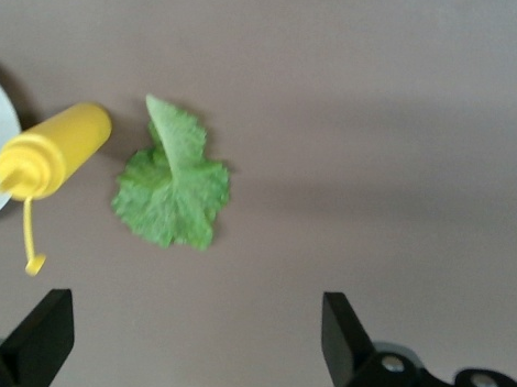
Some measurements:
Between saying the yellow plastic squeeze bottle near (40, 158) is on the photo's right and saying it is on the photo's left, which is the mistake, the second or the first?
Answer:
the first
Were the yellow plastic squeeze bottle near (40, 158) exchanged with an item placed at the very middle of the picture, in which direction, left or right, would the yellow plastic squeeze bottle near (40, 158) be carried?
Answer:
right
